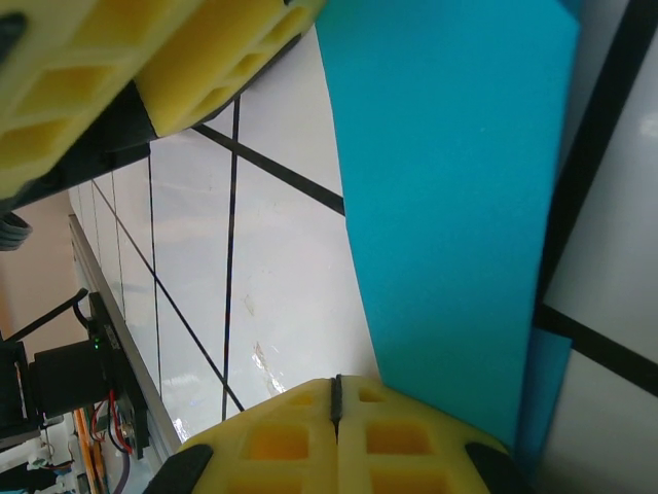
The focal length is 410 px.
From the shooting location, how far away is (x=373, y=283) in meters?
0.08

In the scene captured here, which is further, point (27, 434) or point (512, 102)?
point (27, 434)

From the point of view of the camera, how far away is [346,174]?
8.4 centimetres

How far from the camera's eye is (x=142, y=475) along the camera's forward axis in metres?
0.38

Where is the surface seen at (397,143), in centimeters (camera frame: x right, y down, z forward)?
(1.2, -1.9, 7.2)

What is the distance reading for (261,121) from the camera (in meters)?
0.11

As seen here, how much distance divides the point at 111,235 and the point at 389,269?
12.97 inches

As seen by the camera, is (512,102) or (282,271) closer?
(512,102)

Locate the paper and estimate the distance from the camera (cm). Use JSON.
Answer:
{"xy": [452, 206], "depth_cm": 6.5}

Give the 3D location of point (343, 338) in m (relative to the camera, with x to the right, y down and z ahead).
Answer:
(0.004, 0.021, 0.100)

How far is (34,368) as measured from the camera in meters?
0.36

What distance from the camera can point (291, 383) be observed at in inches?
4.93

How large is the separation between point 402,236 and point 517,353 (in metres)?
0.03

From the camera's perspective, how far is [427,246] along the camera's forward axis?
7.1cm

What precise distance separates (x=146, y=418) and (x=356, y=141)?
0.35 m

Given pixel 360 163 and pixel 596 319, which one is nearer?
pixel 596 319

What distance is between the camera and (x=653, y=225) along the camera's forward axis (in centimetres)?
4.7

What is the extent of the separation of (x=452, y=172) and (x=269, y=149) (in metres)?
0.06
